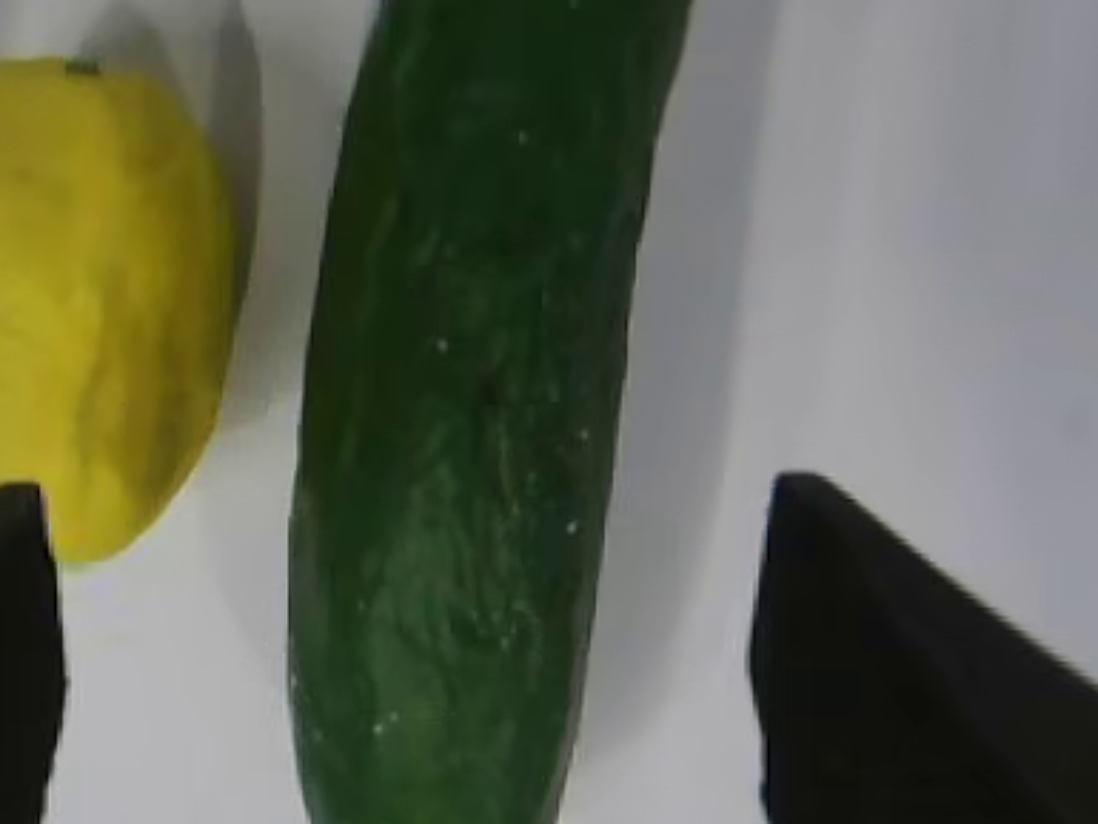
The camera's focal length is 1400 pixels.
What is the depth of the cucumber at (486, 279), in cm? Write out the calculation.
Real size ≈ 3.7 cm
Opposite edges: (324, 253), (627, 303)
Size in pixels = √((627 - 324)² + (303 - 253)²) = 307 px
Depth = focal length · real size / size in pixels = 1400 · 3.7 / 307 = 16.9 cm
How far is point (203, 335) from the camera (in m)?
0.181
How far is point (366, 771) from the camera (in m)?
0.173
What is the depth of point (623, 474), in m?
0.207
